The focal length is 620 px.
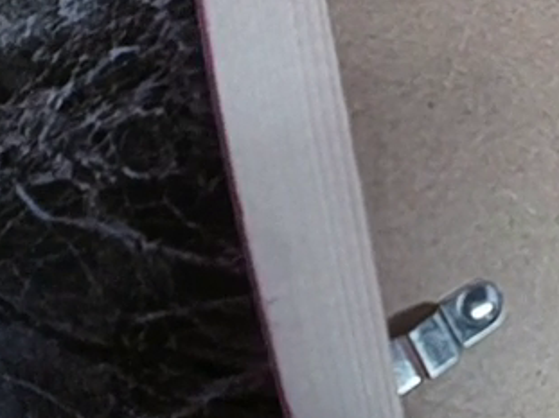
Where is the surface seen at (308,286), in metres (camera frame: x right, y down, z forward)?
(0.004, 0.010, 0.082)

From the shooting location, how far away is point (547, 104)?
0.09 metres

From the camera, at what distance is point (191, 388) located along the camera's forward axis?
0.09 metres

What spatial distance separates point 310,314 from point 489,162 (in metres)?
0.04

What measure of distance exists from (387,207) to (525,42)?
0.03 m

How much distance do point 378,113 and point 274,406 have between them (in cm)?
4.7

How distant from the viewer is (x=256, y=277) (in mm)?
82

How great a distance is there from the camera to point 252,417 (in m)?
0.09

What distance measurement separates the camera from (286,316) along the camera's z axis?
8.2 cm

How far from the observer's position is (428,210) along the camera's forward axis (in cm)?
8.9

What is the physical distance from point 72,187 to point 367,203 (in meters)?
0.04

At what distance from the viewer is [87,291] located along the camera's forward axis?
8.7cm

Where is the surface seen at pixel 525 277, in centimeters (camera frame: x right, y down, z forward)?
(3.9, 1.1, 9.2)

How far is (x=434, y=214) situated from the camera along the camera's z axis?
0.292 ft

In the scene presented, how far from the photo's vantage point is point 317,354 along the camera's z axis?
0.08m

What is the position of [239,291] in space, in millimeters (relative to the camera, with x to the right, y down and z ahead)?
(-6, 12, 90)

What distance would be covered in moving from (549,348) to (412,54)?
0.175 feet

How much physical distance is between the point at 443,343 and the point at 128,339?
0.05 m
